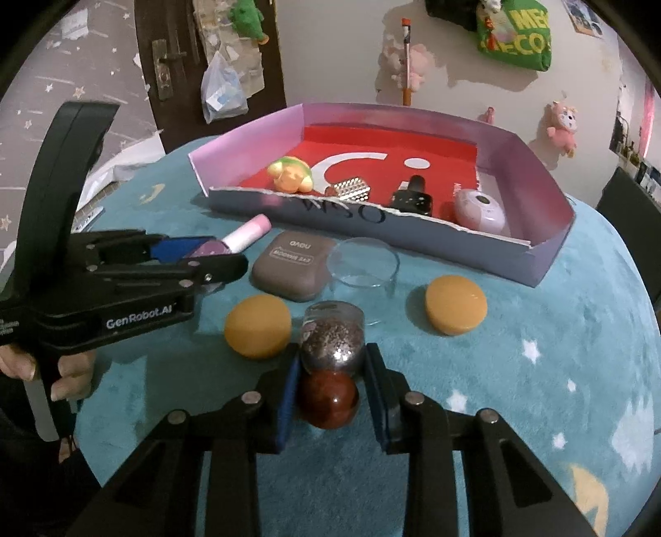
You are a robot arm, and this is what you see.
camera depth of the point at [397, 266] ... 0.13 meters
range to the point at [224, 189] ... 0.19 meters
depth reading for the point at [515, 114] ... 0.70 meters
estimated depth of the point at [158, 255] ... 0.15 meters
